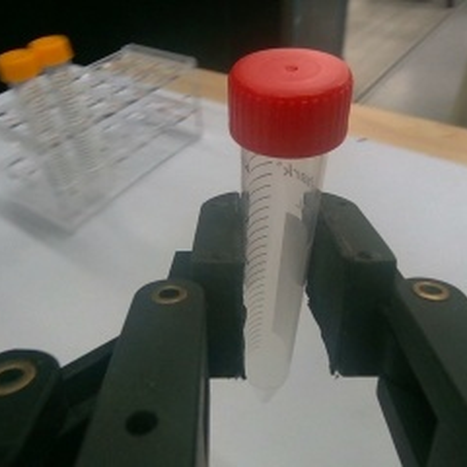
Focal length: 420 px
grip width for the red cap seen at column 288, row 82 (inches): 0.7
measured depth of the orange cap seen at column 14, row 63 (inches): 9.3
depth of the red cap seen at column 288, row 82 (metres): 0.062
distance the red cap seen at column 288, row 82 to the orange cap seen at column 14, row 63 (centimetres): 23.2
